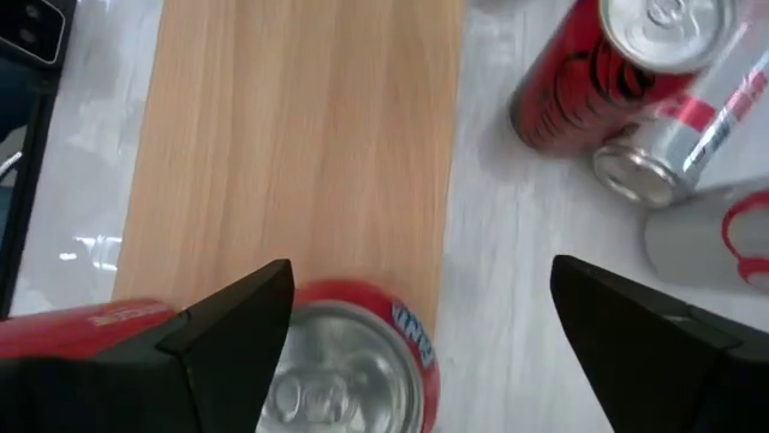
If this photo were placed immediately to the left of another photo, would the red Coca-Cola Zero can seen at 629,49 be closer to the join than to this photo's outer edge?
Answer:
Yes.
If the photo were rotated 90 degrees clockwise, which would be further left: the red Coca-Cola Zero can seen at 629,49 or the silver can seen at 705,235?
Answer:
The silver can.
